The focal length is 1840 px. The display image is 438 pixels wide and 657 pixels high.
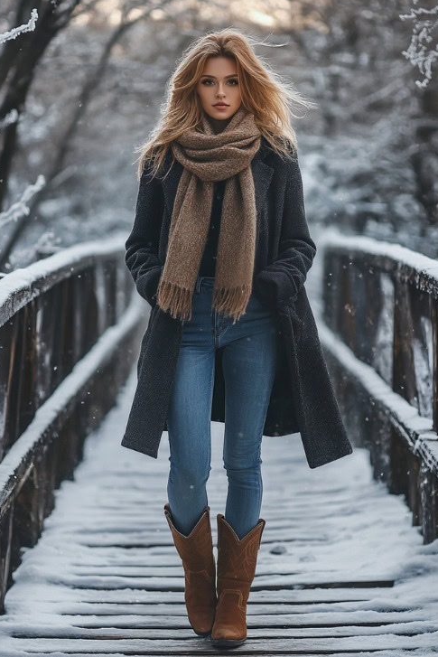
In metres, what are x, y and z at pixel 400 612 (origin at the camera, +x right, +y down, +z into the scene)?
(0.61, 0.96, 6.24)

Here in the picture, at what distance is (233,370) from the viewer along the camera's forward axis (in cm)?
553

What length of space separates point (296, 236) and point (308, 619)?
1.38m

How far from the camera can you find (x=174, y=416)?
216 inches

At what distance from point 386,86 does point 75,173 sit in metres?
7.59

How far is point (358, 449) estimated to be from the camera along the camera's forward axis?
10891mm

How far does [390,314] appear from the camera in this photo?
33.1 ft

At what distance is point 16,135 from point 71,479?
390 cm

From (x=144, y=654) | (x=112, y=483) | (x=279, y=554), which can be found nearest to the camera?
(x=144, y=654)

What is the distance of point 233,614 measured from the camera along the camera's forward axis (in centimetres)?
560

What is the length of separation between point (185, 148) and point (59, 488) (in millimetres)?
4106

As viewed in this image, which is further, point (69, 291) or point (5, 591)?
point (69, 291)

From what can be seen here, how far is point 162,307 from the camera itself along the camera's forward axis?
5.37 m

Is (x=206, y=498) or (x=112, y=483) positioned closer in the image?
(x=206, y=498)

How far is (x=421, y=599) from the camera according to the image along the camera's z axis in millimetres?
6333

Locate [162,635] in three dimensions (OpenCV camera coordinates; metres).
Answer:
(-0.18, 0.99, 5.95)

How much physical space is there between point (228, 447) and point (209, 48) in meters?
1.20

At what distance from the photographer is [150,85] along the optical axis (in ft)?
84.6

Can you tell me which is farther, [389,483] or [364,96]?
[364,96]

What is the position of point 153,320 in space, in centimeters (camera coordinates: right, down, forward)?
(-20, -2, 560)

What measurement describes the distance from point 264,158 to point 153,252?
1.59 ft

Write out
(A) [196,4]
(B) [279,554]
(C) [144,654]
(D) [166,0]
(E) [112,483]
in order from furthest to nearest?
(A) [196,4] > (D) [166,0] > (E) [112,483] > (B) [279,554] > (C) [144,654]

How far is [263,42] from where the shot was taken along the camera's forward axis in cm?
603
